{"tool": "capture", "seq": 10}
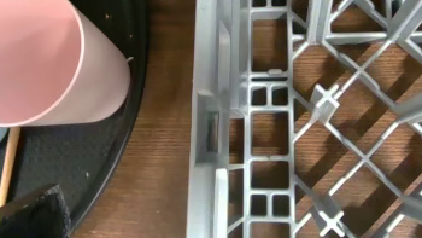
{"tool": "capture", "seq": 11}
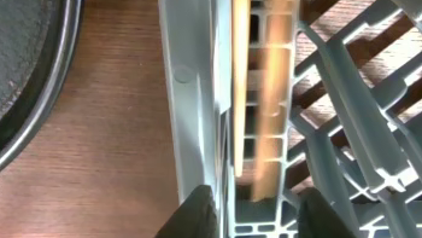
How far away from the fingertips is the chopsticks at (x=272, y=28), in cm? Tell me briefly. 9 cm from the fingertips.
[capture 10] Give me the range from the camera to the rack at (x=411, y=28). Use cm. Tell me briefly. The rack at (x=411, y=28) sits about 23 cm away.
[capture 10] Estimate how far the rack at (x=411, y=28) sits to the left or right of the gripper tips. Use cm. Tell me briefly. 9 cm right, more or less.
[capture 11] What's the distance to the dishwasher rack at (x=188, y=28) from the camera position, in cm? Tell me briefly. Somewhere near 8 cm.
